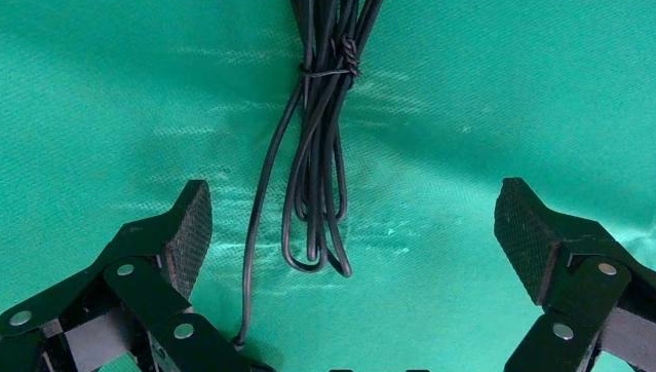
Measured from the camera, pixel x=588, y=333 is 3.2 in away.
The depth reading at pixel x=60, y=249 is 6.5 in.
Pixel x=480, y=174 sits 7.6 in from the camera.
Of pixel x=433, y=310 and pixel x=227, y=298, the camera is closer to pixel x=227, y=298.
